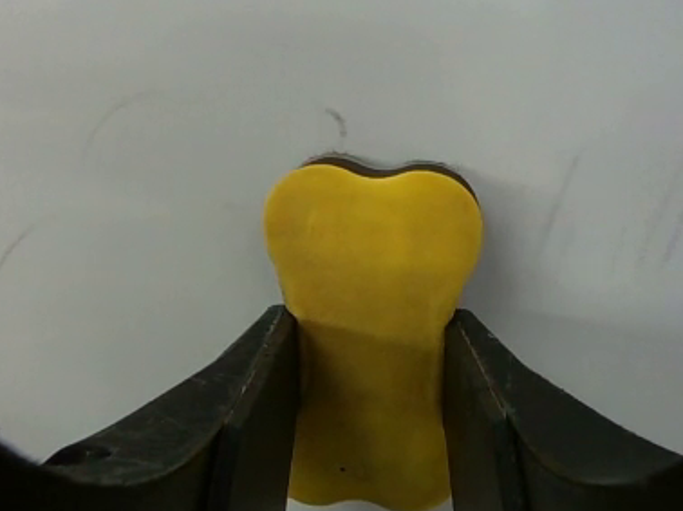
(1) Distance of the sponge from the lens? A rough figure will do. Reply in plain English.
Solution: It's roughly 133 mm from the lens.
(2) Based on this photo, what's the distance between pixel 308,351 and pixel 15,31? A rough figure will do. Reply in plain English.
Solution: It comes to 91 mm.
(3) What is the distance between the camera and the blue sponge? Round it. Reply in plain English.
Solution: There isn't a blue sponge in this view.
